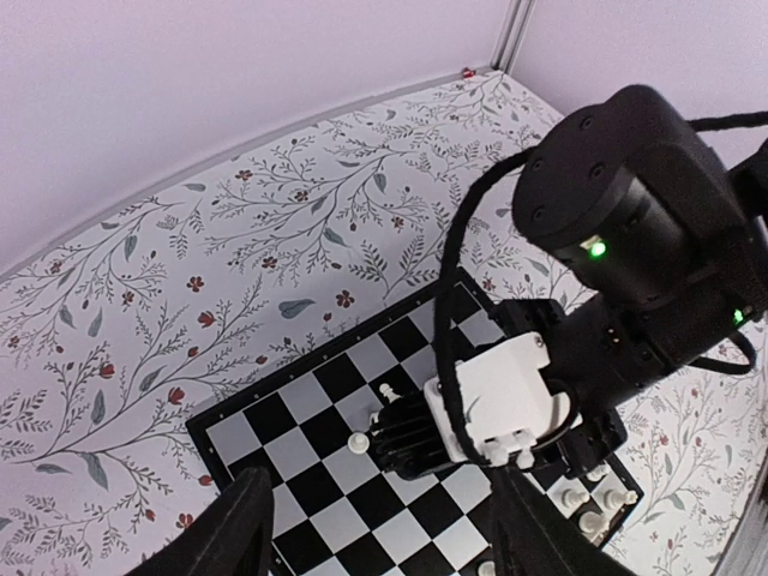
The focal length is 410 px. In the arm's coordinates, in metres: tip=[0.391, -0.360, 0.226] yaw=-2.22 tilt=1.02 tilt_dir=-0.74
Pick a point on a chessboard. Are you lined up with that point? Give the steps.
Chessboard: pixel (351, 516)
Going straight down, the gripper lands at: (344, 505)
Gap right in the picture ≈ 0.005 m
Gap up in the picture ≈ -0.009 m
Picture right, in the arm's axes = (cos(yaw), sin(yaw)) = (cos(-2.22), sin(-2.22)) = (-0.605, -0.797)
Picture up, in the arm's axes = (-sin(yaw), cos(yaw)) = (0.797, -0.605)
Move = gap right * picture right + gap up * picture up = 0.005 * (-0.605, -0.797) + (-0.009) * (0.797, -0.605) = (-0.010, 0.001) m
Goal = tip + move = (0.391, -0.360) + (-0.010, 0.001) = (0.381, -0.359) m
Distance to move = sqrt((-0.010)^2 + 0.001^2) = 0.010 m
Lined up (within 0.02 m)? 0.010 < 0.02, so yes
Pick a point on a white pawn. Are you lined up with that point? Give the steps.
White pawn: pixel (615, 498)
Going straight down, the gripper lands at: (344, 505)
Gap right in the picture ≈ 0.227 m
Gap up in the picture ≈ -0.015 m
Picture right, in the arm's axes = (cos(yaw), sin(yaw)) = (cos(-2.22), sin(-2.22)) = (-0.605, -0.797)
Picture up, in the arm's axes = (-sin(yaw), cos(yaw)) = (0.797, -0.605)
Move = gap right * picture right + gap up * picture up = 0.227 * (-0.605, -0.797) + (-0.015) * (0.797, -0.605) = (-0.149, -0.172) m
Goal = tip + move = (0.391, -0.360) + (-0.149, -0.172) = (0.242, -0.532) m
Distance to move = sqrt((-0.149)^2 + (-0.172)^2) = 0.228 m
Lined up (within 0.02 m)? 0.228 >= 0.02, so no
